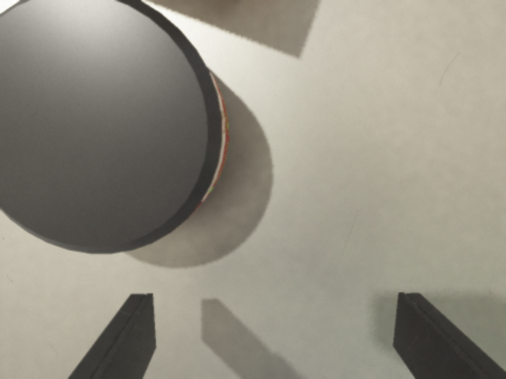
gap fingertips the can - 3.5in.
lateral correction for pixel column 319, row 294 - Right by 0.9in.
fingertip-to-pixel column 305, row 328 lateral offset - Right by 0.7in.
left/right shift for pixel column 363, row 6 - Right by 1.4in.
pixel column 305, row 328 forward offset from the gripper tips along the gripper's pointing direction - 1.1in.
